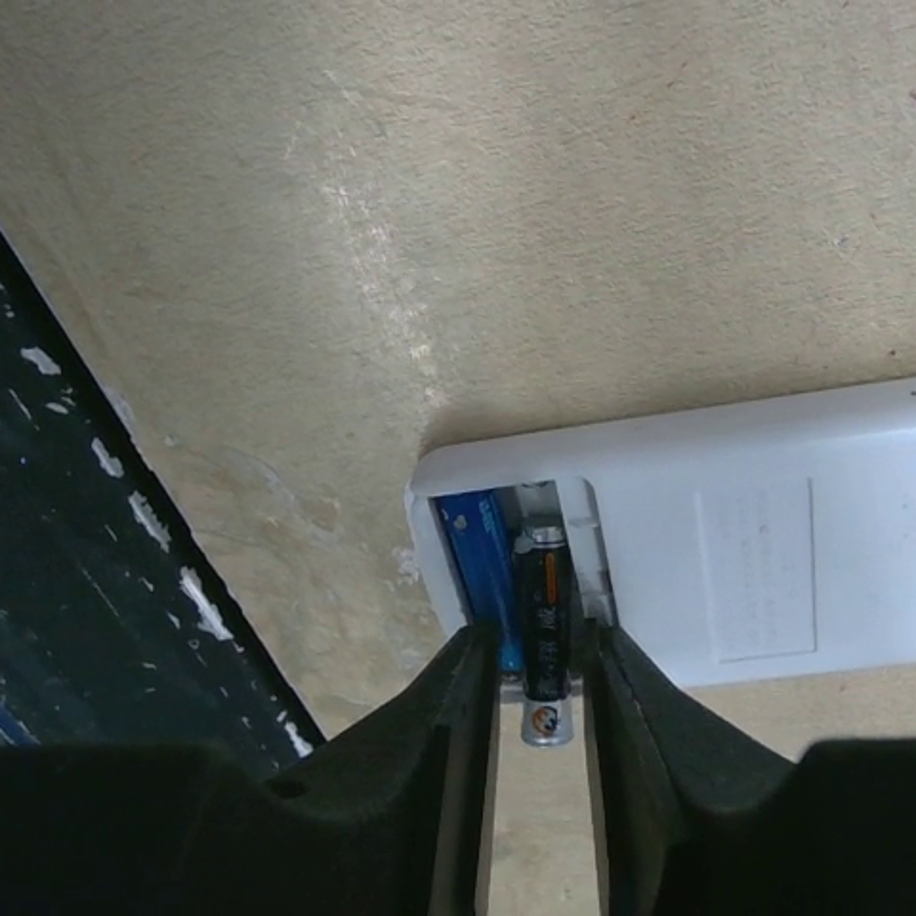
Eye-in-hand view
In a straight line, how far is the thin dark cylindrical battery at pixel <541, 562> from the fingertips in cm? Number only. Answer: 1.0
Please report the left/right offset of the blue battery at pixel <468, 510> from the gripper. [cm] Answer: left: 1.3
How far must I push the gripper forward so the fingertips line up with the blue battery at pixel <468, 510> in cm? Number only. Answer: 1.0
